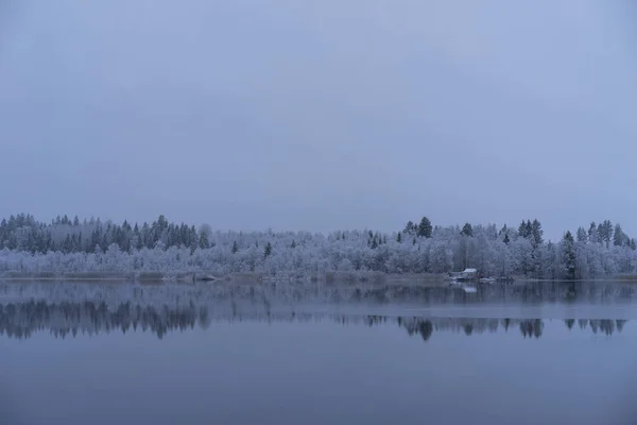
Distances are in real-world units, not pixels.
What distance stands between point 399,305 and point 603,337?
18.8 metres

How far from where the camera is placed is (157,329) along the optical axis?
96.8 ft

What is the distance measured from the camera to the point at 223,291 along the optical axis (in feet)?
216

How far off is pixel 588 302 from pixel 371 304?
56.3 ft

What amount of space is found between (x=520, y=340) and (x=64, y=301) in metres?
36.8

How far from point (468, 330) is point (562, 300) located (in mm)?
24709

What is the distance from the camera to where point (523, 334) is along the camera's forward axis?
28125mm

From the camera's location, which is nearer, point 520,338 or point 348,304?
point 520,338

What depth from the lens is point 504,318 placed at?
34.8 metres

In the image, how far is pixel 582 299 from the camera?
5172 centimetres

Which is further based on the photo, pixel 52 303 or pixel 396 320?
pixel 52 303

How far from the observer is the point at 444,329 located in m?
29.5

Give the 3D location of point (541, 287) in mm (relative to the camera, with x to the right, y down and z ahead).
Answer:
(27234, 9121, 74438)

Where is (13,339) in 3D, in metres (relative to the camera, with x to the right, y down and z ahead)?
(-13.24, 5.50, 26.50)

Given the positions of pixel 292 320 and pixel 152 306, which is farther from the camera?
pixel 152 306

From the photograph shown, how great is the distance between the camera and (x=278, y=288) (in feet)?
244

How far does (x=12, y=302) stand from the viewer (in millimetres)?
47406

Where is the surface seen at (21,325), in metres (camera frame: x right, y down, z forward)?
(-15.27, 5.82, 31.44)

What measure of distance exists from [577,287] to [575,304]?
32662 mm

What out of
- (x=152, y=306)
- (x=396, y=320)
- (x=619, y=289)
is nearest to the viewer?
(x=396, y=320)

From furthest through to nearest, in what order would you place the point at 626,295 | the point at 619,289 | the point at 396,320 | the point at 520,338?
the point at 619,289
the point at 626,295
the point at 396,320
the point at 520,338

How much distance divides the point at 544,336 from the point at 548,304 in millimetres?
19006

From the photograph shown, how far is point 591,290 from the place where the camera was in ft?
222
